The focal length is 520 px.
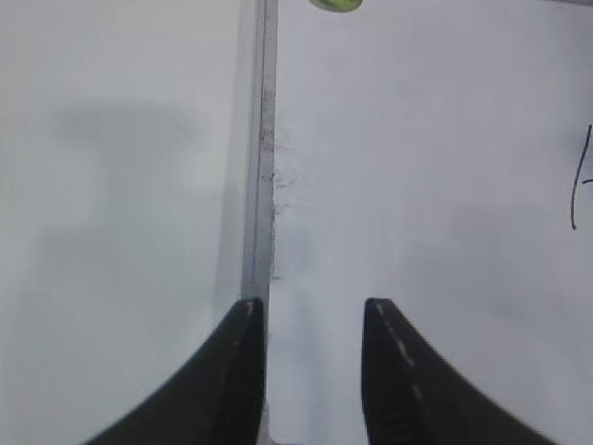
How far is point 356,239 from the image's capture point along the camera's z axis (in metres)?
0.347

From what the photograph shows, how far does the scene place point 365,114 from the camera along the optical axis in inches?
15.82

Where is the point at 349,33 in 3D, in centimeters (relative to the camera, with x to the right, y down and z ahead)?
(4.6, -16.4, 44.6)

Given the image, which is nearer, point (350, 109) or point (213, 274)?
point (213, 274)

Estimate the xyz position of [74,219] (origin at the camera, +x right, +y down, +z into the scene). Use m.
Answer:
(-0.140, -0.002, 0.335)

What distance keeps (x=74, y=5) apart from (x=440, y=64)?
31.0cm

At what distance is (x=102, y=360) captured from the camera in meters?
0.295

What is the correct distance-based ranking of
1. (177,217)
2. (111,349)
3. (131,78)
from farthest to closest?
(131,78), (177,217), (111,349)

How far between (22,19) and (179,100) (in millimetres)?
146

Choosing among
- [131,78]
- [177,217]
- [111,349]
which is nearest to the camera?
[111,349]

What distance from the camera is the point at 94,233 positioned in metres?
0.332

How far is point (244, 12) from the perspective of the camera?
0.453m

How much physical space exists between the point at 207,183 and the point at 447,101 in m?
0.207

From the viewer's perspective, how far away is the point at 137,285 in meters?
0.319

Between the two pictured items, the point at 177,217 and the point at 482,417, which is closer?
the point at 482,417

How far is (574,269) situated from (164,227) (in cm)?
27.8

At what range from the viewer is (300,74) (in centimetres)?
41.4

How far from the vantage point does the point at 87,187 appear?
34.7 centimetres

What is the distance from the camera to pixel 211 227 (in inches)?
13.57

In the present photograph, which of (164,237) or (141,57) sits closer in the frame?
(164,237)

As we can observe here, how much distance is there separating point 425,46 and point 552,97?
0.115m

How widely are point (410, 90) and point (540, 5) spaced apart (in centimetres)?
19.7

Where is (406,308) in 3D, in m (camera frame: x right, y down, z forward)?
(0.069, 0.053, 0.328)
